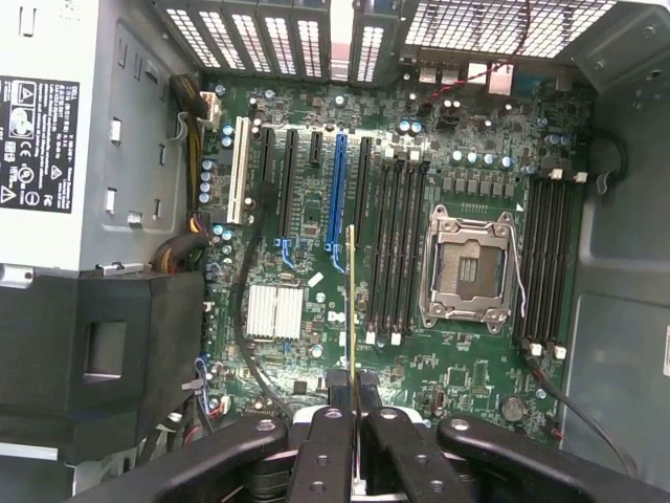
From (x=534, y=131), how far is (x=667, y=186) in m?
0.110

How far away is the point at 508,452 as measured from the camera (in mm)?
94

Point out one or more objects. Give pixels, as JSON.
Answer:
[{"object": "ram", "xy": [352, 314]}]

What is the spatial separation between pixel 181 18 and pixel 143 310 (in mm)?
183

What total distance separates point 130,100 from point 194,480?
225mm

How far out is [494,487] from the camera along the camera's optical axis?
0.325 ft

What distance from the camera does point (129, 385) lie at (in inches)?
8.93

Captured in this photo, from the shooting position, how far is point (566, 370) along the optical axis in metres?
0.346

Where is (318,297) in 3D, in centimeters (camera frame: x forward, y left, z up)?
(34.9, 1.3, -3.4)

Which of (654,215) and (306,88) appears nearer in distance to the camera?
(654,215)

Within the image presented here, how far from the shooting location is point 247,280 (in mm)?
349

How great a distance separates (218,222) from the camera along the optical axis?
34.2 centimetres

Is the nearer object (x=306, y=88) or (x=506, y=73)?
(x=506, y=73)

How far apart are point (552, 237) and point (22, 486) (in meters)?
0.399

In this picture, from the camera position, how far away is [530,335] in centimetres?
34.4

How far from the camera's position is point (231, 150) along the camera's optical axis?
340mm

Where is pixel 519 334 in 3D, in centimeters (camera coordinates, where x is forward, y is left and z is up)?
(34.4, -15.6, -6.5)

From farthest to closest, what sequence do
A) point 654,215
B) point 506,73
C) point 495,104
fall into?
point 495,104 → point 506,73 → point 654,215
